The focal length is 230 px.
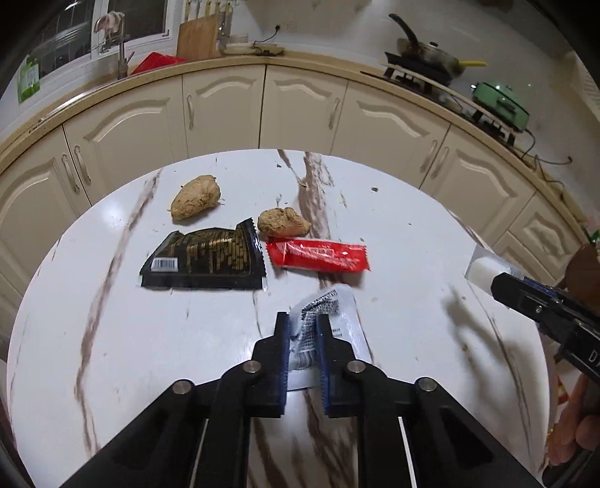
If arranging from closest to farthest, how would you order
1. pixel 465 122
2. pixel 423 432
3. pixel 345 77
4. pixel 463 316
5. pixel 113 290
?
1. pixel 423 432
2. pixel 113 290
3. pixel 463 316
4. pixel 465 122
5. pixel 345 77

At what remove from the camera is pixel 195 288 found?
0.149 meters

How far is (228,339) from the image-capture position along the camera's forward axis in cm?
13.2

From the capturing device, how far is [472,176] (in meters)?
0.653

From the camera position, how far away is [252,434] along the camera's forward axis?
10.0 centimetres

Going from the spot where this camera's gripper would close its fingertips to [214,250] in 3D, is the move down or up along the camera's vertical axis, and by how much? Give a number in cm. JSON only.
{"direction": "up", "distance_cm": 4.4}

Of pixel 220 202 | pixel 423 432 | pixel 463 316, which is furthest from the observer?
pixel 220 202

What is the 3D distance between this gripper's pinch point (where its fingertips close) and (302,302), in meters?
0.017

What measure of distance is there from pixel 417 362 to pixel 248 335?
0.113 meters

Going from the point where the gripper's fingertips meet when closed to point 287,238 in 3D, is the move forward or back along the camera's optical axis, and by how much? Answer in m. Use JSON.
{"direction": "forward", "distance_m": 0.046}

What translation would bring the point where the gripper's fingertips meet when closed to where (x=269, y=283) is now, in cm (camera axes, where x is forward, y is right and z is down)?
(3.0, -2.2, -2.1)

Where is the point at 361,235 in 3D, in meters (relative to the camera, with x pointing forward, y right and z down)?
(0.204, 0.053, -0.025)

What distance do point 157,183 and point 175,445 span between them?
0.825 ft

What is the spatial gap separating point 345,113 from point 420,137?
1.007 ft

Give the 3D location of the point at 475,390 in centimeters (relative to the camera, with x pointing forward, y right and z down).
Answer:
(12.4, 13.3, 9.7)

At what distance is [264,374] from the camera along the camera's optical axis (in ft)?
0.255

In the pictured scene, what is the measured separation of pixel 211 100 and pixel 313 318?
0.937m

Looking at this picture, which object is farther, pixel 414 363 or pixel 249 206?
pixel 249 206

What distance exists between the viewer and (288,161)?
26.5 centimetres

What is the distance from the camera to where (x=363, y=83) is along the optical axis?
661 millimetres

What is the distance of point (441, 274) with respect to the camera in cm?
19.1

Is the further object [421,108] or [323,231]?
[421,108]

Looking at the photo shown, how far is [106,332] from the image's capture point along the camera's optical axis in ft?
0.378

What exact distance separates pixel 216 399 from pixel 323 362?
4.4 centimetres

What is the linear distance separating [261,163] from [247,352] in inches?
8.25

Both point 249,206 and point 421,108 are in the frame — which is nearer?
point 249,206

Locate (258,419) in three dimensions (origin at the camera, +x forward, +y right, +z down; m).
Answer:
(0.106, -0.023, 0.083)
